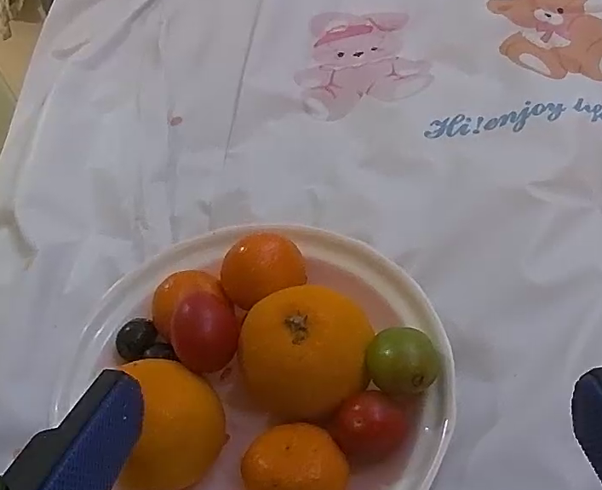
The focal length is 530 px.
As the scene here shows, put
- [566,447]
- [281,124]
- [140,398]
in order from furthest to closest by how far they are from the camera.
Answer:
[281,124], [566,447], [140,398]

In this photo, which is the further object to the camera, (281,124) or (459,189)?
(281,124)

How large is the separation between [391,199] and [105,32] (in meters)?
0.38

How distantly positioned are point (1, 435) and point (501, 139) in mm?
353

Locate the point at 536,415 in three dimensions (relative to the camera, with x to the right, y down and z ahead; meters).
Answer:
(0.100, 0.076, 0.204)

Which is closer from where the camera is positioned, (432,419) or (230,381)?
(432,419)

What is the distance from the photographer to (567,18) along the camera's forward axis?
0.38 metres

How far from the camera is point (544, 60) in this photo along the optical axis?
35.8 cm

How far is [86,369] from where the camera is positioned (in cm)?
26.3

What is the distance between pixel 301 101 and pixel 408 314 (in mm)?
217

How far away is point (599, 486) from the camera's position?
0.558 feet

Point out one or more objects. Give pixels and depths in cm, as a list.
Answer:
- green tomato (402, 359): 21.2 cm
- white sheet (549, 187): 28.4 cm

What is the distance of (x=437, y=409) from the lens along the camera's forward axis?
21.0 centimetres

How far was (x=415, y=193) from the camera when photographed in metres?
0.31

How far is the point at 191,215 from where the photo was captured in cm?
34.1

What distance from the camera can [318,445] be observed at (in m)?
0.20

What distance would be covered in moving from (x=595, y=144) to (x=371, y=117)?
0.522 feet

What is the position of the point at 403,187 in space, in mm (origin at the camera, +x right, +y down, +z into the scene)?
(63, -35, 318)
